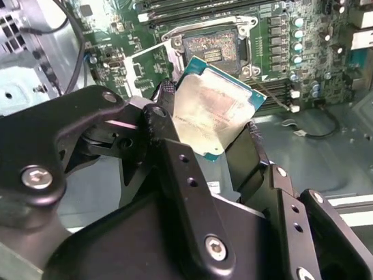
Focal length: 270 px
Question: depth of pixel 333,276
Use inches.
Answer: 3.6 inches

Question: Work out how far pixel 170,40 is from the cpu at pixel 211,110. Use inches.
Answer: 6.8 inches

Question: Please tell me the depth of the cpu at pixel 211,110 as seen from the camera. Use inches.
Answer: 5.5 inches

Question: In this picture, how far from the camera is pixel 71,87 (inches)?
Answer: 10.6 inches

Question: whats closer to the camera pixel 53,147 or pixel 119,121
Answer: Pixel 53,147

Question: How far away does pixel 170,40 sit from the point where this was shot (inches)?
Answer: 11.2 inches

Question: From where this photo was taken, how far away is pixel 6,156 (inches)?
Answer: 2.4 inches

